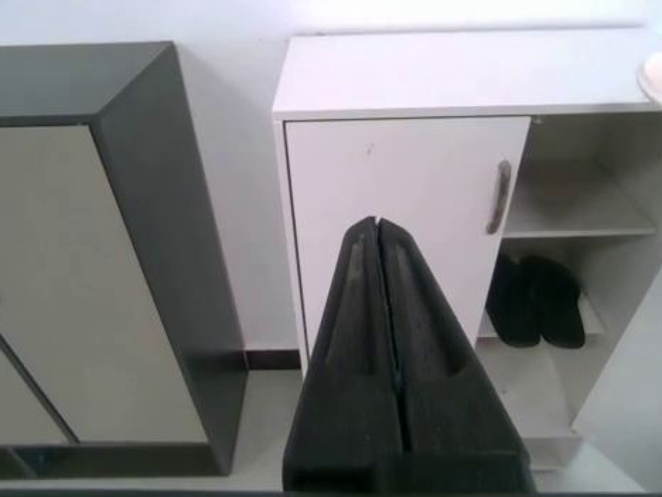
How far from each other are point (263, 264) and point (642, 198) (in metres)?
0.719

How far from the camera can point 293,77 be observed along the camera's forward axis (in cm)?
59.0

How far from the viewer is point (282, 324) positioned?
1.178 meters

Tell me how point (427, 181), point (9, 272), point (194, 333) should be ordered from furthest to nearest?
point (194, 333)
point (9, 272)
point (427, 181)

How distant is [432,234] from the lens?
61.2 centimetres

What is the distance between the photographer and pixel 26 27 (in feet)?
2.438

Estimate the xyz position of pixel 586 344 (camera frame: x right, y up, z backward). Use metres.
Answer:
(0.477, -0.181, -0.881)

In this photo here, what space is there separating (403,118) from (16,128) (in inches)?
16.63

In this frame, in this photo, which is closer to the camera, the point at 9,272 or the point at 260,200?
the point at 9,272

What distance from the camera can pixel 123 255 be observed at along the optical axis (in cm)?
63.2

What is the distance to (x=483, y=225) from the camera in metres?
0.602

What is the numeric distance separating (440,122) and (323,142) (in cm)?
13.0

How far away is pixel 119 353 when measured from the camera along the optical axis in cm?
76.5

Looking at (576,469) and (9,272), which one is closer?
(9,272)

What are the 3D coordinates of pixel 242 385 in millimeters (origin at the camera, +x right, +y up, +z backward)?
(-227, -347, -1190)

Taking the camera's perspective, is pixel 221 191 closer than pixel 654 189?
No

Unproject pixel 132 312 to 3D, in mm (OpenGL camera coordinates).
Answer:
(-296, -95, -703)

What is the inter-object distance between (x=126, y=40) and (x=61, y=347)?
0.499 m

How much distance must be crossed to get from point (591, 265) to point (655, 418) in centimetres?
27.0

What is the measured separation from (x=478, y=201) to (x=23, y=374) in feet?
2.586

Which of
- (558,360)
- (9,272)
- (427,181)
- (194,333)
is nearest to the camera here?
(427,181)

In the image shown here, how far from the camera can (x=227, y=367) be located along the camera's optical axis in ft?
3.440

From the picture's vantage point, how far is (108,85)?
23.03 inches
